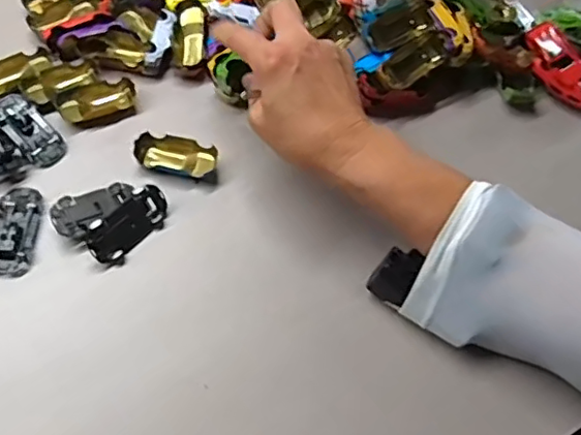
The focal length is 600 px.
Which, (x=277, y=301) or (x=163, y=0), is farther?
(x=163, y=0)

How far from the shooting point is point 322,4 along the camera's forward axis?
53.8 centimetres

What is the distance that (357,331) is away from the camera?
428mm

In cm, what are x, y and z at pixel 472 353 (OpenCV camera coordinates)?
(11.6, 8.5, 42.2)

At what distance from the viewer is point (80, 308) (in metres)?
0.42

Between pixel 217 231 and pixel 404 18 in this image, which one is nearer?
pixel 217 231

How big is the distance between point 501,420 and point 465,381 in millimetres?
28

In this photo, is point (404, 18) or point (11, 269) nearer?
point (11, 269)

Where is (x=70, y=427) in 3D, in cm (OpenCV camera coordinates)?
(-14.4, 13.3, 40.0)

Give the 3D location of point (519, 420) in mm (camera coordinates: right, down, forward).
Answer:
(138, 121, 407)

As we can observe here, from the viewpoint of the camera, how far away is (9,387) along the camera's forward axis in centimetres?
39.9

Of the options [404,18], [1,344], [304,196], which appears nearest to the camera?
[1,344]

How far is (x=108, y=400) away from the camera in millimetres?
409

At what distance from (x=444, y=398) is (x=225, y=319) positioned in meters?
0.15

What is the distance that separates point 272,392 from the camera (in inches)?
16.61

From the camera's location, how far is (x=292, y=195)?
18.33 inches

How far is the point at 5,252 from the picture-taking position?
40.7 cm

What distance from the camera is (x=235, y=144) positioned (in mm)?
479

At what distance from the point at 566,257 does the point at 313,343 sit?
6.55 inches

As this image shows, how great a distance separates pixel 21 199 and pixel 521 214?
1.124 ft

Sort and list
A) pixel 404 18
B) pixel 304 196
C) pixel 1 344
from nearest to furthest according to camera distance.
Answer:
pixel 1 344
pixel 304 196
pixel 404 18

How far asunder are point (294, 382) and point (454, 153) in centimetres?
24.8

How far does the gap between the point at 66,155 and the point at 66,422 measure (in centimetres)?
19.2
